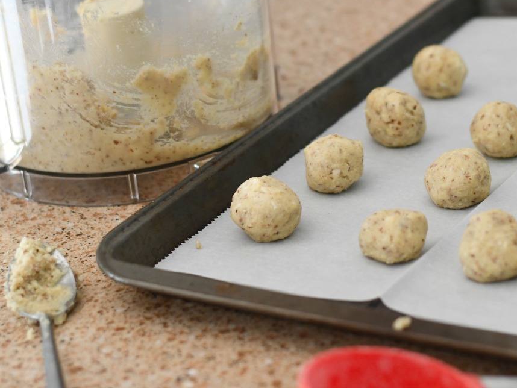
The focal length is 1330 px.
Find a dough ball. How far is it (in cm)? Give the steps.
Position in the image: (495, 247)
Edge pixels: (469, 278), (516, 220)
Size in the image = √((516 − 469)² + (278 − 220)²) = 75 px
Actual size ≈ 3.9 cm
Distance from the camera = focal length × actual size / size in the image = 1330 × 3.9 / 75 = 69.2 cm
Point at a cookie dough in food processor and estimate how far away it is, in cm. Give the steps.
Position in the image: (138, 97)
Edge pixels: (32, 106), (273, 84)
Size in the image = √((273 − 32)² + (106 − 84)²) = 242 px
Actual size ≈ 14.4 cm
Distance from the camera = focal length × actual size / size in the image = 1330 × 14.4 / 242 = 79.1 cm
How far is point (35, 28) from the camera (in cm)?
76.6
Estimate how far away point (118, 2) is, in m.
0.768
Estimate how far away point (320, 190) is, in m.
0.798
